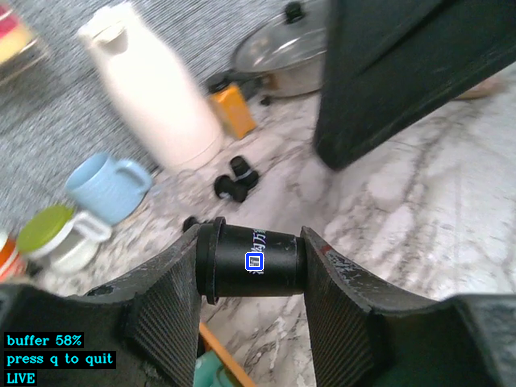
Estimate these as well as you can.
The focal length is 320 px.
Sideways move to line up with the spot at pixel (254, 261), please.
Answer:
right: 0.5 cm
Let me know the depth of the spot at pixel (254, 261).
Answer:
~12.1 cm
